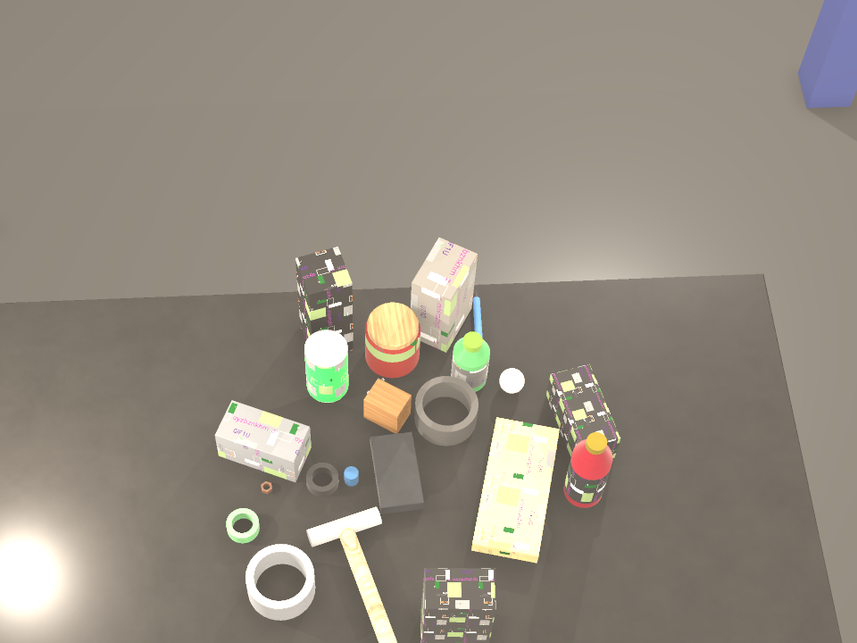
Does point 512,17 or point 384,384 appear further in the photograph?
point 512,17

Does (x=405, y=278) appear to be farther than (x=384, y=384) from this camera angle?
Yes

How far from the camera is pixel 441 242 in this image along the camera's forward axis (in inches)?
94.18

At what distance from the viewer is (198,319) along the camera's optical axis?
98.22 inches

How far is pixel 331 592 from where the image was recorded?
2.261 metres

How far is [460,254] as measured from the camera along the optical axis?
2382 millimetres

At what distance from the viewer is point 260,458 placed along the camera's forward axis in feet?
7.616

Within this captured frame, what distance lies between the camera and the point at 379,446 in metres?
2.361

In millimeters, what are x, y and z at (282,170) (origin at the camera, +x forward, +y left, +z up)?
(3801, 361, 374)

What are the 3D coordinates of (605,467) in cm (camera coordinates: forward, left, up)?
(224.7, -25.9, -21.3)

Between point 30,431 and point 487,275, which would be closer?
point 30,431

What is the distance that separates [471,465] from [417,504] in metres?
0.115

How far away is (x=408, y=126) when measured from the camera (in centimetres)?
388.5

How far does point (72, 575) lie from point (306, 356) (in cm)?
47.1

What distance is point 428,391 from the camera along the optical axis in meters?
2.394

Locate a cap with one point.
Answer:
(351,476)

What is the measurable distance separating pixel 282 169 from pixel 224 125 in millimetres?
202

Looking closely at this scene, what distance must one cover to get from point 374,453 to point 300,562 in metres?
0.213
